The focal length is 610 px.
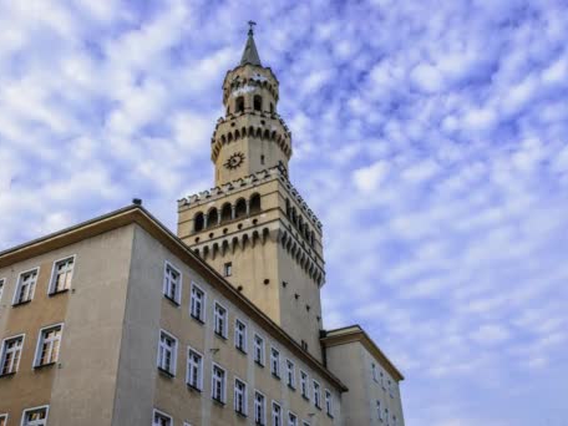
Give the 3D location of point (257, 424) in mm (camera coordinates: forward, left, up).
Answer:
(36217, 1589, -12478)

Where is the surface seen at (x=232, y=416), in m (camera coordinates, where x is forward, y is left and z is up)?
(33.77, 2.86, -11.25)

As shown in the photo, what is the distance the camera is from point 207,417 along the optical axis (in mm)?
31253

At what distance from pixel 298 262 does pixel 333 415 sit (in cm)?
1638

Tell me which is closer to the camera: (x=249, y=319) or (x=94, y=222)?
(x=94, y=222)

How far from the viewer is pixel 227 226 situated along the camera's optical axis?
196 ft

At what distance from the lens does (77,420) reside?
2501 centimetres

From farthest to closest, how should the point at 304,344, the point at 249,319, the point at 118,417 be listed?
the point at 304,344, the point at 249,319, the point at 118,417

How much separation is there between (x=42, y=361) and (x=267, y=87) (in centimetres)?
5260

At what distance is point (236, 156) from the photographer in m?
67.4

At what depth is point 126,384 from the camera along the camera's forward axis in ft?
84.9

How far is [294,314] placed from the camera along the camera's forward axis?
183ft

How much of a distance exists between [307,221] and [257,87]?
1876 centimetres

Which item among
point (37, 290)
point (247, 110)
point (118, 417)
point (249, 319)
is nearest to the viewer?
point (118, 417)

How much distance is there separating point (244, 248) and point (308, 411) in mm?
18280

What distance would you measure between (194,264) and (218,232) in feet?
82.8

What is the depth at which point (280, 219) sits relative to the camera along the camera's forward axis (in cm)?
5770

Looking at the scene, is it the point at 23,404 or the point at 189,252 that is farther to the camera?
the point at 189,252

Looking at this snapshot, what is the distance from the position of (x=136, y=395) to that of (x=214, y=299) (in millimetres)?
10125

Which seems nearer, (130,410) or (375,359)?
(130,410)

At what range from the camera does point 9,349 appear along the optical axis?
96.2 feet

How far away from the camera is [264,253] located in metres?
56.5

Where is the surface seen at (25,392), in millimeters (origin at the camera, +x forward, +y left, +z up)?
(26935, 11591, -8079)
